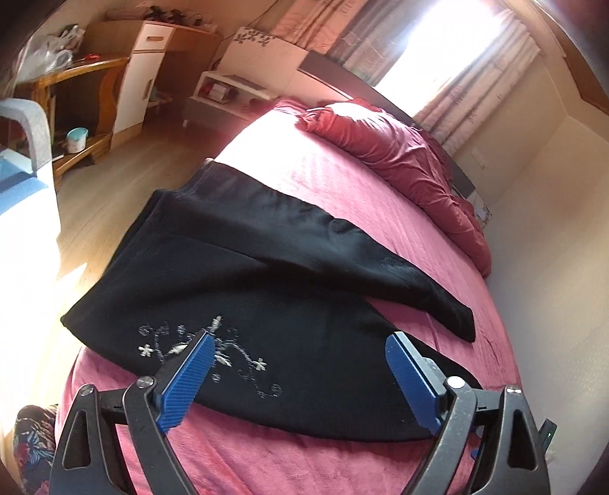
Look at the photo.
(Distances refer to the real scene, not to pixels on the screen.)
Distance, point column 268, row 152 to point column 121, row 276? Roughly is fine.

about 49 cm

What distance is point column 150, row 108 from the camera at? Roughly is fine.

about 104 cm

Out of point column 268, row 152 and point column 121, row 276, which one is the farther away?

point column 268, row 152

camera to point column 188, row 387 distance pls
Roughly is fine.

about 8 cm

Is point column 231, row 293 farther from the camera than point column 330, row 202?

nope

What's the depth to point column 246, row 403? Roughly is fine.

about 20 cm

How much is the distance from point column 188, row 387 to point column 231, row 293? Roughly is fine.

about 19 cm

